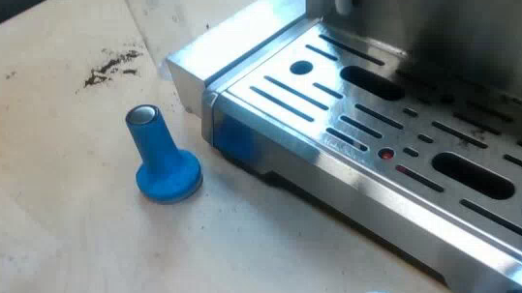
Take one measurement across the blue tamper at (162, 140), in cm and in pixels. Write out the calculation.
Real span ≈ 7.3 cm
Edge pixels: (156, 107), (173, 201)
Apparent span = √((173 - 156)² + (201 - 107)²) = 96 px
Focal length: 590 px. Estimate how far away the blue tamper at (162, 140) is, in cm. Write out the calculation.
Depth = focal length × real span / apparent span = 590 × 7.3 / 96 = 44.9 cm
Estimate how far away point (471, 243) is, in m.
0.343
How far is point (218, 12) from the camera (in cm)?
62.7
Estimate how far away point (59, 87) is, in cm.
56.8
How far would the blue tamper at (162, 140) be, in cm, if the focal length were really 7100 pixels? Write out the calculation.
Depth = focal length × real span / apparent span = 7100 × 7.3 / 96 = 539.9 cm
